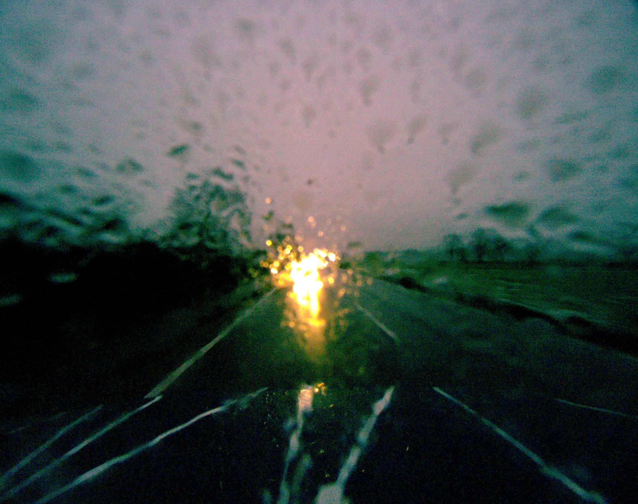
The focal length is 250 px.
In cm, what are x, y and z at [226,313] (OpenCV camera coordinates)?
(-310, 203, 800)

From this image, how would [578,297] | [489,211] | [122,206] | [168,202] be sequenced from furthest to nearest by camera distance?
[168,202] > [578,297] > [122,206] > [489,211]

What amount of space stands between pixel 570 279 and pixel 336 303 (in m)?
33.0

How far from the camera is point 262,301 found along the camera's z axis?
9864mm

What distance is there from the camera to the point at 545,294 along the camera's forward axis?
57.2 feet

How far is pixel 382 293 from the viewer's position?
39.1 feet

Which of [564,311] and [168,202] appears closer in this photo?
[564,311]

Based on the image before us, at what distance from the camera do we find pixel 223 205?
2340 cm

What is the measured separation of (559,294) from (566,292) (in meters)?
2.10

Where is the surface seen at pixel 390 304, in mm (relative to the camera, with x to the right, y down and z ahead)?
(2538, 1904, 9086)

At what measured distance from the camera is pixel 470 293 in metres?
17.6

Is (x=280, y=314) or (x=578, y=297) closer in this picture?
(x=280, y=314)

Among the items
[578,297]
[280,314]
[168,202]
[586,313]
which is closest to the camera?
[280,314]

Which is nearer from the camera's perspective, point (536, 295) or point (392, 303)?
point (392, 303)

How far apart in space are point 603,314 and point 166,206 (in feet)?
100

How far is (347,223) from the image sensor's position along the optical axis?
261cm

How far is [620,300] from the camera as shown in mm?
15291

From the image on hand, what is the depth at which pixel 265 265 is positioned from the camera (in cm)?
3585

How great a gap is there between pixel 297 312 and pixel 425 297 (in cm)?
629

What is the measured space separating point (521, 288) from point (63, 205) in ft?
91.2

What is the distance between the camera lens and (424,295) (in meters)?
11.9

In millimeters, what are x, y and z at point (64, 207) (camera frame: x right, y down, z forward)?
(-8009, -1389, 7484)

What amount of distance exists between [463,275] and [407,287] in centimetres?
2358
